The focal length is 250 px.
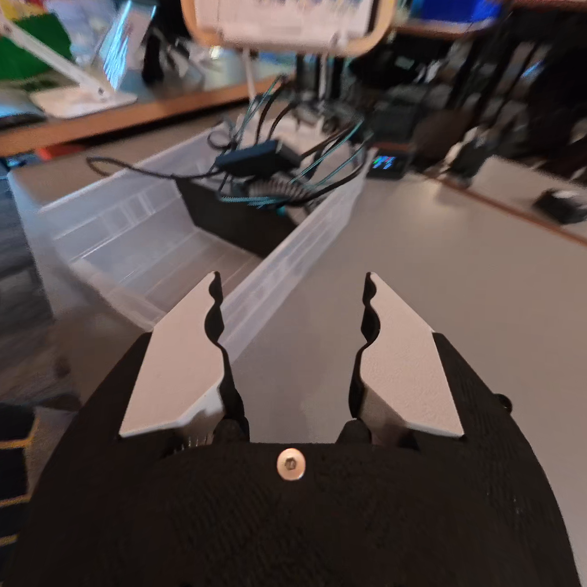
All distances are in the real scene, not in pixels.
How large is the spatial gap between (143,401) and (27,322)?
5.096 ft

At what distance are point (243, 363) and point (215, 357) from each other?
0.563 ft

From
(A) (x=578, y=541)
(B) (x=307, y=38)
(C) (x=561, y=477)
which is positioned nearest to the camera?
(A) (x=578, y=541)

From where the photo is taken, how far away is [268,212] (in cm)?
25.2

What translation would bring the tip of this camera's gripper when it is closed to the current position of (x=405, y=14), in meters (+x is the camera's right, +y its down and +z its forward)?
(0.711, -1.762, 1.414)

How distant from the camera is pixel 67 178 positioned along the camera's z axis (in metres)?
0.454

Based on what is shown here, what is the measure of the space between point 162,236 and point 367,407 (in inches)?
13.95

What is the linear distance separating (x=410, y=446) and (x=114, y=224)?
1.120ft

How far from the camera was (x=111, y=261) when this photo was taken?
0.986 feet

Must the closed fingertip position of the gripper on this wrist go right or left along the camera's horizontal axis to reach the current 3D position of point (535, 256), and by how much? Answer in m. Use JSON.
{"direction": "right", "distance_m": 0.325}

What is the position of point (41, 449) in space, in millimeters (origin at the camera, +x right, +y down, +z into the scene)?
(-194, 120, 190)

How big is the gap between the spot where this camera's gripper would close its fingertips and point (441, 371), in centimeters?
9.8

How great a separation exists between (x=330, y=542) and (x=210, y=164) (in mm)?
389

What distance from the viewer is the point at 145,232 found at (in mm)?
319

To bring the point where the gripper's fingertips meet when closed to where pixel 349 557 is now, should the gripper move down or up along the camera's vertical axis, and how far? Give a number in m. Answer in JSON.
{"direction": "down", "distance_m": 0.055}

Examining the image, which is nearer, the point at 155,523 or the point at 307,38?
the point at 155,523

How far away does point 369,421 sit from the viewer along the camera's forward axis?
71 millimetres

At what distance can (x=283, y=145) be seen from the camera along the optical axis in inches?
7.80

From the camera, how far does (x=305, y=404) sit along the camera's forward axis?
220 millimetres

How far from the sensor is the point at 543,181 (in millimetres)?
442

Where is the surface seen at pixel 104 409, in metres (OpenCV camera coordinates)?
(-0.050, 0.030, 0.065)

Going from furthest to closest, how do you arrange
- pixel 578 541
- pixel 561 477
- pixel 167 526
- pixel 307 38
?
pixel 307 38, pixel 561 477, pixel 578 541, pixel 167 526

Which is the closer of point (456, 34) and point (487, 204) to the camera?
point (487, 204)

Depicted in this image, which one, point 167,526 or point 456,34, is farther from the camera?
point 456,34

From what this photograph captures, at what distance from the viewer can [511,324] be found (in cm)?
26.8

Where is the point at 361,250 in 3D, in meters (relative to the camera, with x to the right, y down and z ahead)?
(0.093, -0.059, 0.338)

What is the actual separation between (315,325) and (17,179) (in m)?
0.616
